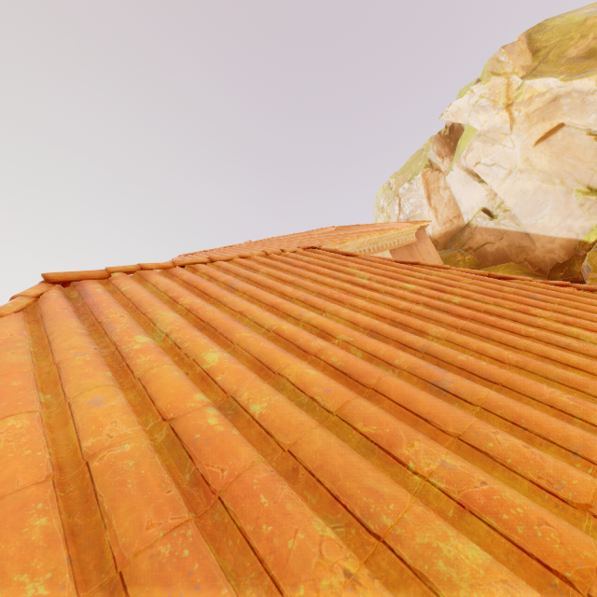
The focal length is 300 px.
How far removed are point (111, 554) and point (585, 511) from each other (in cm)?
132

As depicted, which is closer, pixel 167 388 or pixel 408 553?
pixel 408 553

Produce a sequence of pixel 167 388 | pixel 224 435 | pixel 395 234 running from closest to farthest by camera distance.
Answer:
pixel 224 435
pixel 167 388
pixel 395 234

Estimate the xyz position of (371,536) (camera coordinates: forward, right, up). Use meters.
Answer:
(0.80, 0.20, -0.64)

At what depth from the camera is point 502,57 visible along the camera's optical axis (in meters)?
12.8

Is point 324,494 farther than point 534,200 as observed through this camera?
No

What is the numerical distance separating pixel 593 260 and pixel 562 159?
5379 millimetres

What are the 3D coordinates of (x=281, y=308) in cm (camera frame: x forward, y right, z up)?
(226, -13, -7)

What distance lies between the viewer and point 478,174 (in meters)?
15.7

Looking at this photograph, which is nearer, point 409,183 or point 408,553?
point 408,553

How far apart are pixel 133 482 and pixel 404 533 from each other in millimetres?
773

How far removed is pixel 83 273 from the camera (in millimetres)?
2639

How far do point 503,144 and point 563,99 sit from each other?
97.0 inches

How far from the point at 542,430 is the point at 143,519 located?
4.68ft

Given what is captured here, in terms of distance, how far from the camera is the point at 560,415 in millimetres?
1309

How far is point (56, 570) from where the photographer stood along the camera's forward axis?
27.0 inches

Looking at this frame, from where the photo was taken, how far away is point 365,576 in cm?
70

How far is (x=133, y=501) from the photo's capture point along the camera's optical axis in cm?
83

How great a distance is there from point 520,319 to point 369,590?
2.27 meters

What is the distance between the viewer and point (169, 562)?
698 mm

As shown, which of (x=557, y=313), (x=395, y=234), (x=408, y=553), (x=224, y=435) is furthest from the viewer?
(x=395, y=234)

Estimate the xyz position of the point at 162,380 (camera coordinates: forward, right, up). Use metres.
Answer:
(1.34, -0.61, -0.37)

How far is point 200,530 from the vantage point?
0.80 m
